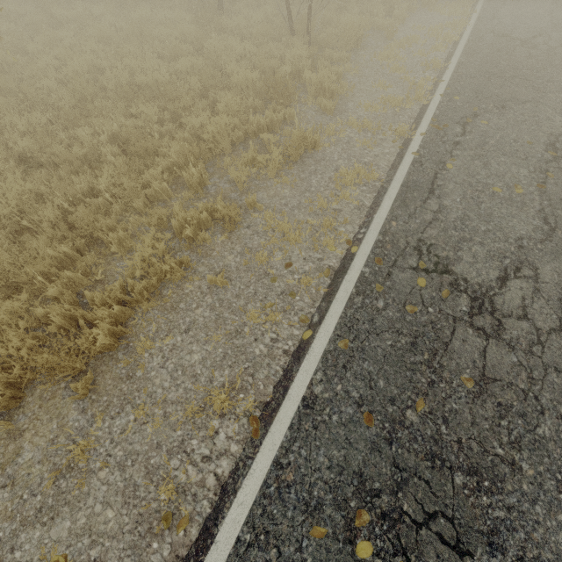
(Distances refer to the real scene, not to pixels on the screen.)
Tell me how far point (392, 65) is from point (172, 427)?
10255 mm

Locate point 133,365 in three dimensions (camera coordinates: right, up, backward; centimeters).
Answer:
(-184, -106, -352)

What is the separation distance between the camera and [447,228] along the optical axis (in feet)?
14.7

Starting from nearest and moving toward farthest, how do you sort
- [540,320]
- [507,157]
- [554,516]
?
[554,516], [540,320], [507,157]

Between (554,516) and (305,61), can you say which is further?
(305,61)

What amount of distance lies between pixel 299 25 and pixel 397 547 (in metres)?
11.8

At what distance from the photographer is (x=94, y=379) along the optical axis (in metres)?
3.43

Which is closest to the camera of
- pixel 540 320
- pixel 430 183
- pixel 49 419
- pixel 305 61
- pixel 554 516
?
pixel 554 516

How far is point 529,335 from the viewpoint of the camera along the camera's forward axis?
3.48 meters

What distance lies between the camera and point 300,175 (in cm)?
548

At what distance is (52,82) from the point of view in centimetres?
693

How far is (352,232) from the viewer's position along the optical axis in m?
4.65

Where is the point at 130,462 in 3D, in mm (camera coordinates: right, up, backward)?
(-1599, -1926, -2984)

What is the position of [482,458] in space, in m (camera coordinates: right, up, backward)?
(2.01, -1.78, -2.81)

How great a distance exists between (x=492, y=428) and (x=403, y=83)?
8.25 meters

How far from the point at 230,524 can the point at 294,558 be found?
0.63m

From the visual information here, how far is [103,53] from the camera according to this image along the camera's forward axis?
7.79m

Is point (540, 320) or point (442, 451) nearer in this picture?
point (442, 451)

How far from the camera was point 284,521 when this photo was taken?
102 inches

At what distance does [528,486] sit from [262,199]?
4.99 m

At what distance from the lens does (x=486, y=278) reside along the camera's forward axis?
395 cm

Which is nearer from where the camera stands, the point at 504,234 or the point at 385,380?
the point at 385,380

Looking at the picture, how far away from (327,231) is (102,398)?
3.88 meters
